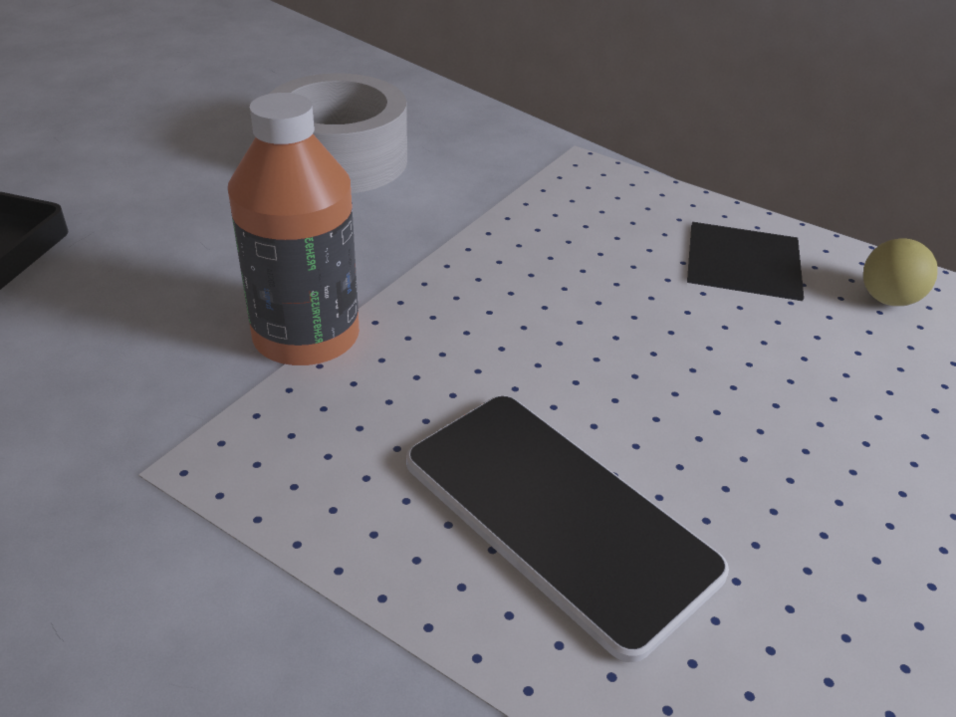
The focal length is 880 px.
1. In this picture, how far from the camera is the ball located at (900,272)?
around 21.2 inches
2. how far away is the surface at (791,357) from the camera in this shot
around 20.6 inches
3. I need the actual distance from the tile located at (745,261) to the bottle located at (295,237), not the on-screen one.
around 12.3 inches
4. Is it more than 10 inches from the camera to the tile located at (745,261)?
yes
5. Camera distance of the bottle located at (295,237)?
around 17.5 inches
6. What's the distance to the phone located at (570,526) from the camera position?
around 16.1 inches
7. How much is the distance from the ball located at (900,272) to the surface at (791,357)?
around 3.6 inches
